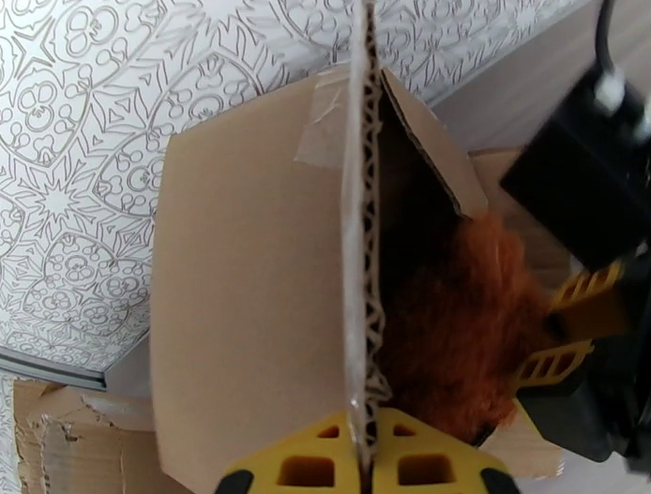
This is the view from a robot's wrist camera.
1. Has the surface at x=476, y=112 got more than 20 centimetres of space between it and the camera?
yep
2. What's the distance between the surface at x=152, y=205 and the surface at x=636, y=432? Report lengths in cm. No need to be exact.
about 42 centimetres
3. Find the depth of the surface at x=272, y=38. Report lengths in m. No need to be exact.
about 0.29 metres
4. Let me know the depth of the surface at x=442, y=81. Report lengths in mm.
about 383 millimetres
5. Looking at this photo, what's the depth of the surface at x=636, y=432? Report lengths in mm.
about 84 millimetres
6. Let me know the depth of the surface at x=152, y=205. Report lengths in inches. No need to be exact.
about 15 inches
